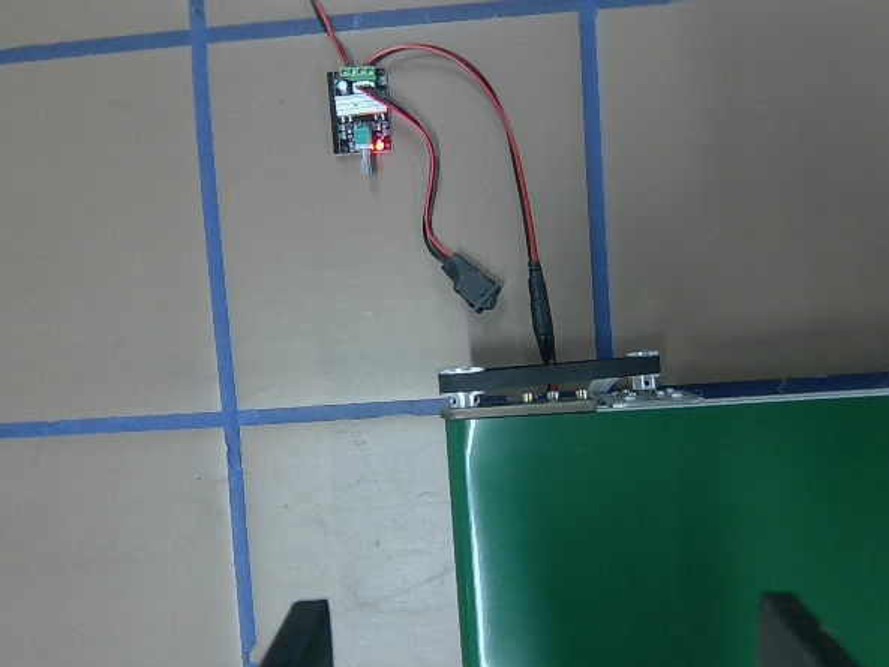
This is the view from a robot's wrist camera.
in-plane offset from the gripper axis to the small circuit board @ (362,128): Left by 3.5 inches / up by 6.6 inches.
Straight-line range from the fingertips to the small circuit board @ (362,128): 13.2 inches.
